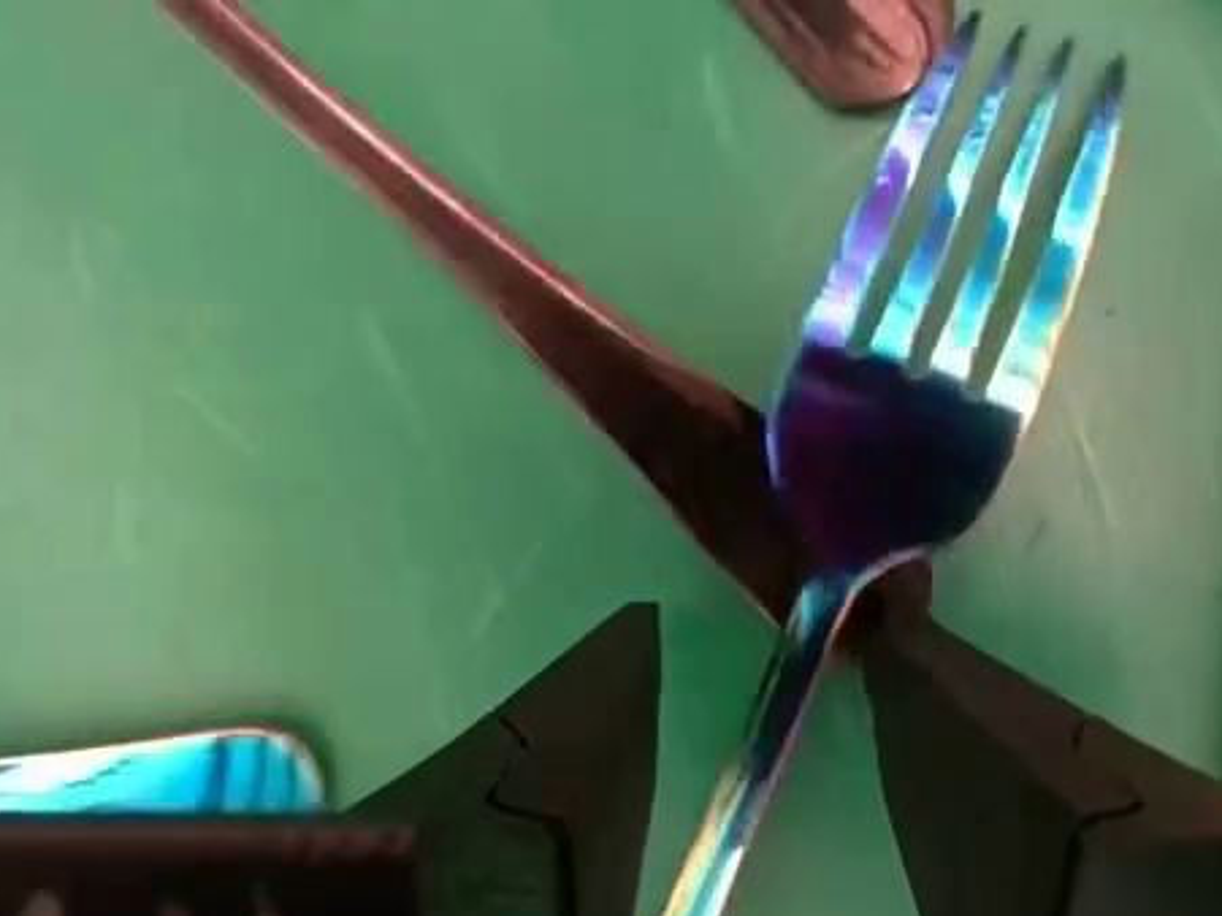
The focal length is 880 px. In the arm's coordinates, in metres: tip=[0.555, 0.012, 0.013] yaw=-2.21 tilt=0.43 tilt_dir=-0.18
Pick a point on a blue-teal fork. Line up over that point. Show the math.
Blue-teal fork: at (892, 434)
Going straight down, the gripper lands at: (772, 638)
Gap right in the image ≈ 0.015 m
Gap up in the image ≈ 0.025 m
Image right, in the arm's axes = (cos(yaw), sin(yaw)) = (cos(-2.21), sin(-2.21)) = (-0.597, -0.803)
Image up, in the arm's axes = (-sin(yaw), cos(yaw)) = (0.803, -0.597)
Move = gap right × image right + gap up × image up = 0.015 × (-0.597, -0.803) + 0.025 × (0.803, -0.597) = (0.011, -0.027) m
Target = tip + move = (0.555, 0.012) + (0.011, -0.027) = (0.566, -0.015) m
Length of the move = √(0.011² + (-0.027)²) = 0.029 m
Lined up already (within 0.02 m)? 0.029 ≥ 0.02, so no
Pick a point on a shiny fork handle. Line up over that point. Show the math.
Shiny fork handle: at (234, 771)
Going straight down, the gripper lands at: (772, 638)
Gap right in the image ≈ -0.075 m
Gap up in the image ≈ -0.021 m
Image right, in the arm's axes = (cos(yaw), sin(yaw)) = (cos(-2.21), sin(-2.21)) = (-0.597, -0.803)
Image up, in the arm's axes = (-sin(yaw), cos(yaw)) = (0.803, -0.597)
Move = gap right × image right + gap up × image up = -0.075 × (-0.597, -0.803) + (-0.021) × (0.803, -0.597) = (0.028, 0.073) m
Target = tip + move = (0.555, 0.012) + (0.028, 0.073) = (0.583, 0.085) m
Length of the move = √(0.028² + 0.073²) = 0.078 m
Lined up already (within 0.02 m)? 0.078 ≥ 0.02, so no
